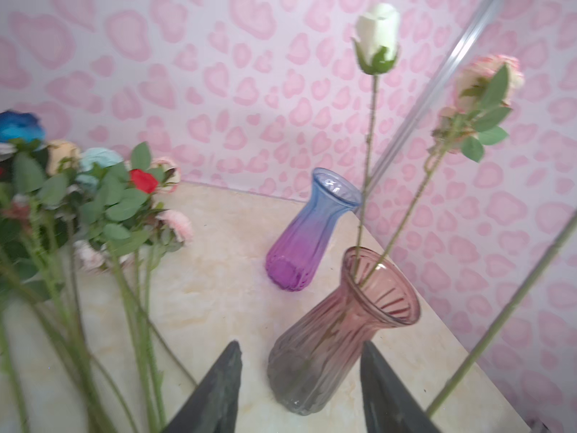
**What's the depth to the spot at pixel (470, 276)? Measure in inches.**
roughly 26.5 inches

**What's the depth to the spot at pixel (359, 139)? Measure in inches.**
roughly 31.6 inches

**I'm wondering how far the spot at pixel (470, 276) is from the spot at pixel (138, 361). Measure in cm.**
roughly 79.3 centimeters

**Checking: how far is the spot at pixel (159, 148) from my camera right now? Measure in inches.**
roughly 22.6 inches

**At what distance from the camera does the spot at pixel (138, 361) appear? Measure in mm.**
roughly 298 millimeters

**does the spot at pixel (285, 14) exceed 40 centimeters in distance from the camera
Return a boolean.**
true

